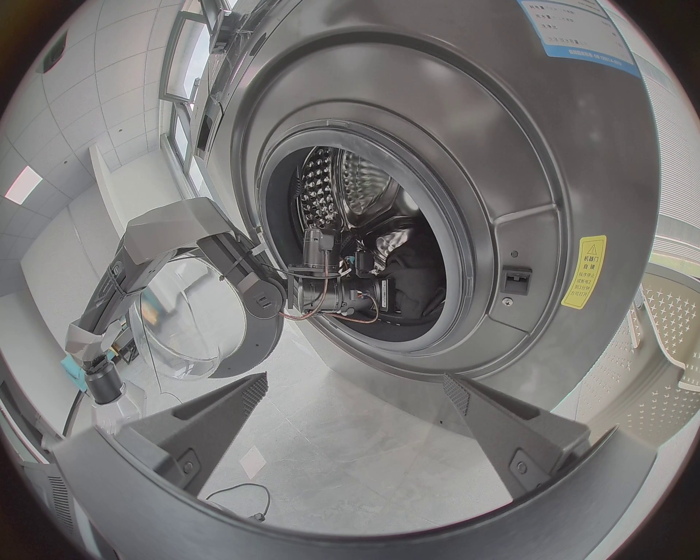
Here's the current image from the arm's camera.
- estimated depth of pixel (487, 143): 7.8 cm
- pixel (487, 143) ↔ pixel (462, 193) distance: 3.6 cm
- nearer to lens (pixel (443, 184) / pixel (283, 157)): Pixel (443, 184)
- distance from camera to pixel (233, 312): 34.6 cm
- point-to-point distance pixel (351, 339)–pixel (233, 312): 24.7 cm
